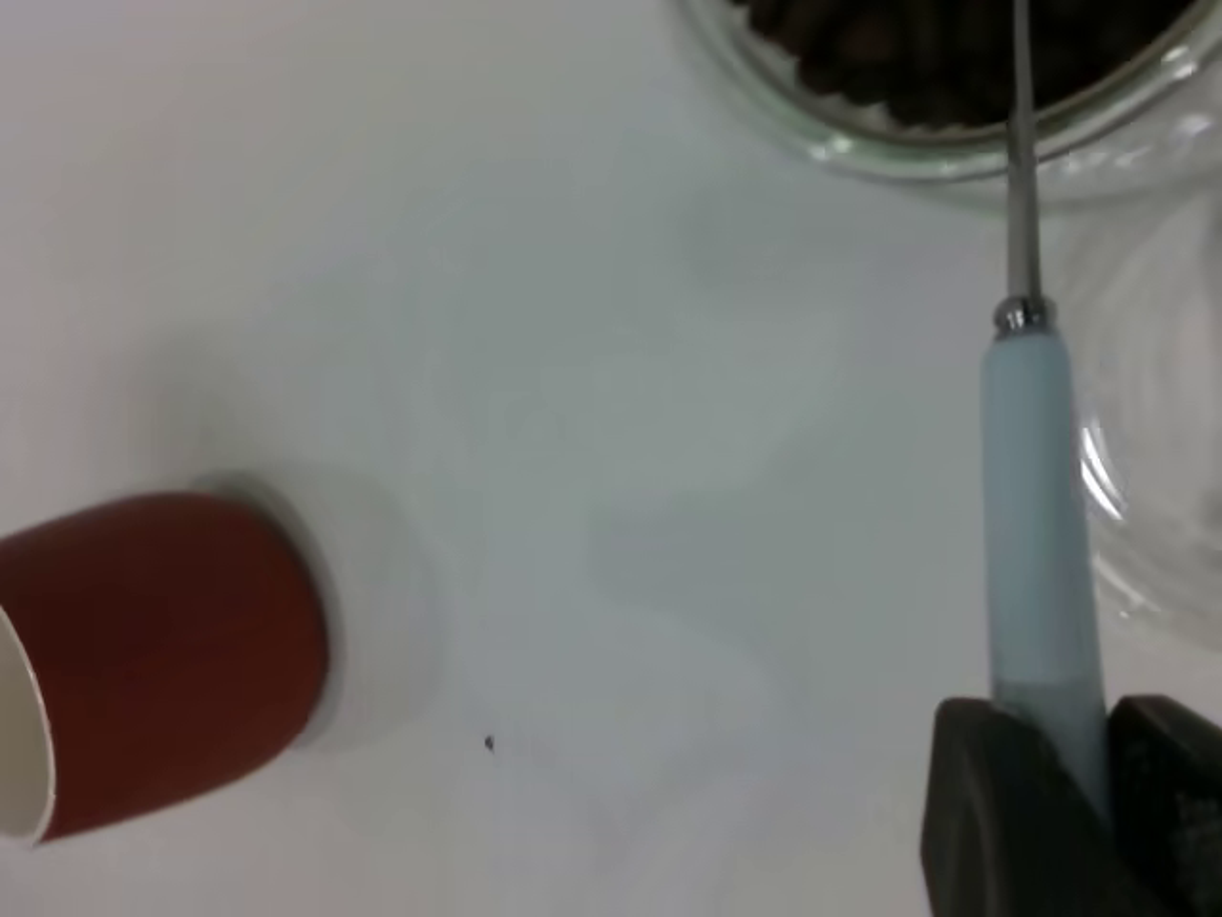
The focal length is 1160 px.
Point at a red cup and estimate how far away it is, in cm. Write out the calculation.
Pixel: (163, 631)
Opposite edges: (164, 495), (164, 805)
Size in the image = 805 - 495 = 310 px
Actual size ~ 8.8 cm
Depth = focal length * actual size / size in the image = 1160 * 8.8 / 310 = 32.9 cm
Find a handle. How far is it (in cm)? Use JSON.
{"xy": [1045, 663], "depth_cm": 11.7}
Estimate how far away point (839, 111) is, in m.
0.14
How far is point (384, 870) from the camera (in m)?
0.36
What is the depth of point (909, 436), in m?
0.23
